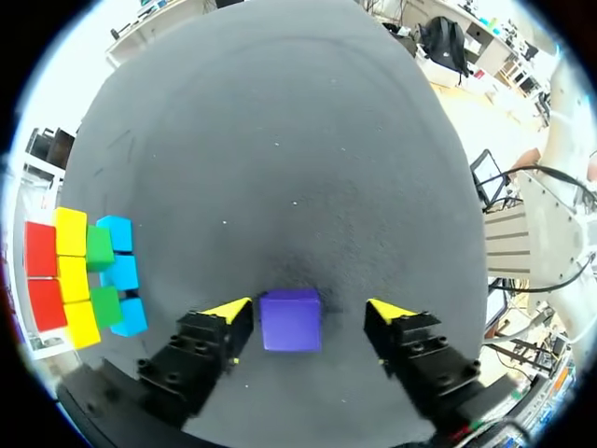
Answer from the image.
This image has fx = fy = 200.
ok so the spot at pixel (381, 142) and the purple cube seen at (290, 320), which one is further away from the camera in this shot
spot at pixel (381, 142)

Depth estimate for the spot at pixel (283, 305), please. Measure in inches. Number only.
3.6

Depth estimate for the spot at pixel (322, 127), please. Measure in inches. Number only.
5.4

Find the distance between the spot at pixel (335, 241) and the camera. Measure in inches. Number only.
4.9

